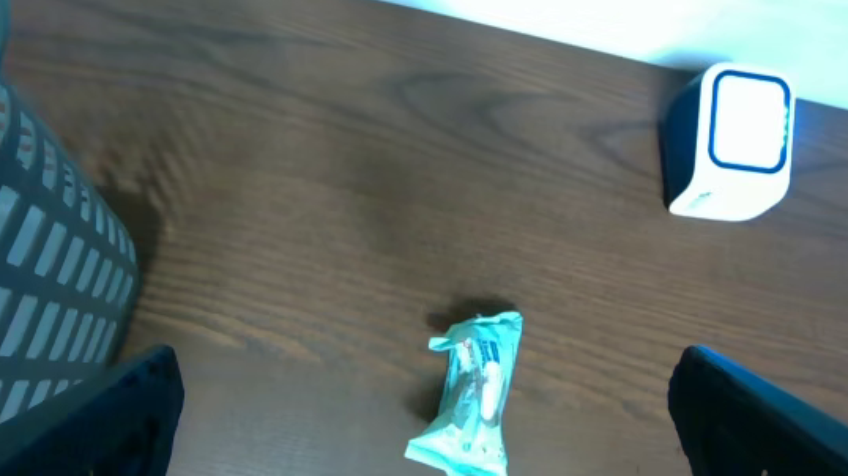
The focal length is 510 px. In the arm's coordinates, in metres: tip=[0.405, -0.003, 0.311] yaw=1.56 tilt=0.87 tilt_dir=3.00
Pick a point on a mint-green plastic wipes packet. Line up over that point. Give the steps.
Mint-green plastic wipes packet: pixel (461, 443)
Spot straight below the gripper: (356, 400)
Offset right in the image ≈ 0.070 m
Offset up in the image ≈ -0.027 m
Image right, in the arm's axes = (cos(yaw), sin(yaw)) = (cos(1.56), sin(1.56)) = (0.011, 1.000)
Image up, in the arm's axes = (-sin(yaw), cos(yaw)) = (-1.000, 0.011)
Move = offset right × image right + offset up × image up = 0.070 × (0.011, 1.000) + (-0.027) × (-1.000, 0.011) = (0.028, 0.070) m
New position = tip + move = (0.405, -0.003) + (0.028, 0.070) = (0.433, 0.067) m
Distance to move = √(0.028² + 0.070²) = 0.075 m
Lined up before the move (within 0.02 m)? 0.075 ≥ 0.02, so no
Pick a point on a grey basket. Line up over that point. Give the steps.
Grey basket: pixel (27, 256)
Spot straight below the gripper: (356, 400)
Offset right in the image ≈ -0.156 m
Offset up in the image ≈ 0.054 m
Image right, in the arm's axes = (cos(yaw), sin(yaw)) = (cos(1.56), sin(1.56)) = (0.011, 1.000)
Image up, in the arm's axes = (-sin(yaw), cos(yaw)) = (-1.000, 0.011)
Move = offset right × image right + offset up × image up = -0.156 × (0.011, 1.000) + 0.054 × (-1.000, 0.011) = (-0.056, -0.155) m
New position = tip + move = (0.405, -0.003) + (-0.056, -0.155) = (0.349, -0.158) m
Distance to move = √((-0.056)² + (-0.155)²) = 0.165 m
Lined up before the move (within 0.02 m)? 0.165 ≥ 0.02, so no
